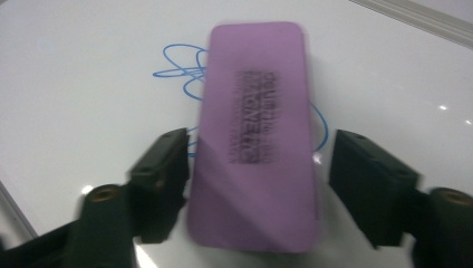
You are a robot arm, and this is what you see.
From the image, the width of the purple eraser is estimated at 4.2 centimetres.
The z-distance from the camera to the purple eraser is 8.4 centimetres.
